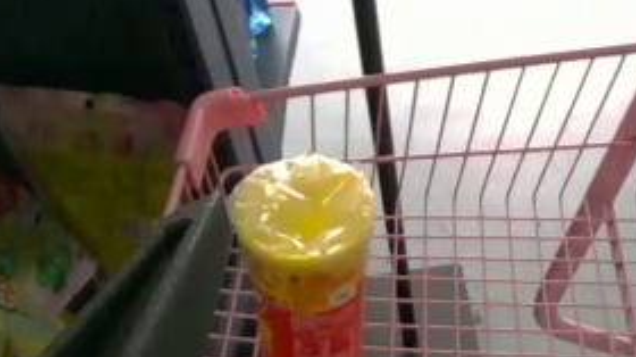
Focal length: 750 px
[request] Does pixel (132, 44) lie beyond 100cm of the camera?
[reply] Nope.
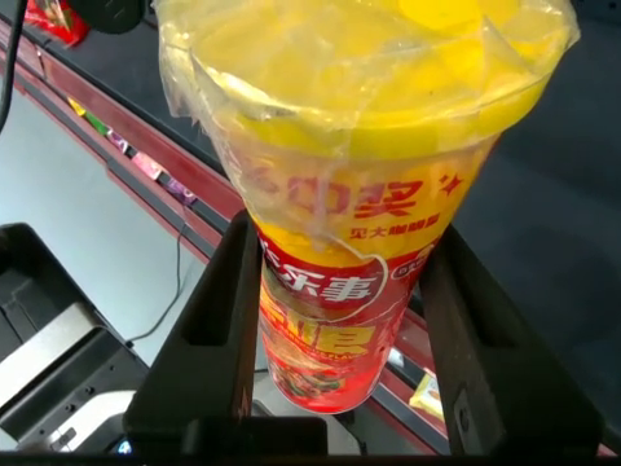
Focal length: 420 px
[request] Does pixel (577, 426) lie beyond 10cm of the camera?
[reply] Nope.
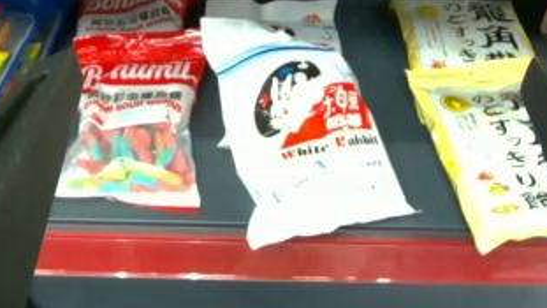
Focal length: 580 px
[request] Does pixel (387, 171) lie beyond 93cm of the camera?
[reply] Nope.
